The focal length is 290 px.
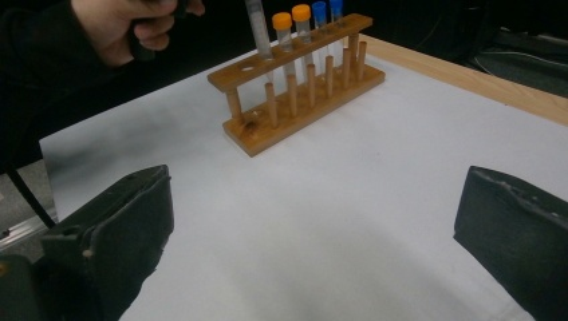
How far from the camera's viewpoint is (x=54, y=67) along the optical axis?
28.2 cm

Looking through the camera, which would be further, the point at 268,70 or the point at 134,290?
the point at 268,70

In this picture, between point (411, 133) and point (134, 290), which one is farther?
point (411, 133)

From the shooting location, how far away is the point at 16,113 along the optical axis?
299 mm

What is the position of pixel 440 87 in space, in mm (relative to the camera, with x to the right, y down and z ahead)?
(221, -102, 409)

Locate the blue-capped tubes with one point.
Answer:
(320, 12)

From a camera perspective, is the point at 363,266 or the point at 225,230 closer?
the point at 363,266

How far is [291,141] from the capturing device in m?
0.36

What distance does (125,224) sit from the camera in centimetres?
6.5

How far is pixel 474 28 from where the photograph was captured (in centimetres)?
140.5

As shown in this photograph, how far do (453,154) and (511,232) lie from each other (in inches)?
11.11

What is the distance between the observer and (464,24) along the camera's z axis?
140.1cm

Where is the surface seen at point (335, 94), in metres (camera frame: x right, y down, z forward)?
(0.071, -0.089, 0.395)

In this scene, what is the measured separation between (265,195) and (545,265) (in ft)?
0.83

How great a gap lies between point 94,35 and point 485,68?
183.6 centimetres

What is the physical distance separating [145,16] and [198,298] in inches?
10.18

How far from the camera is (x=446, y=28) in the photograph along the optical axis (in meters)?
1.36

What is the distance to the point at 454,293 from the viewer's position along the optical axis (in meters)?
0.22
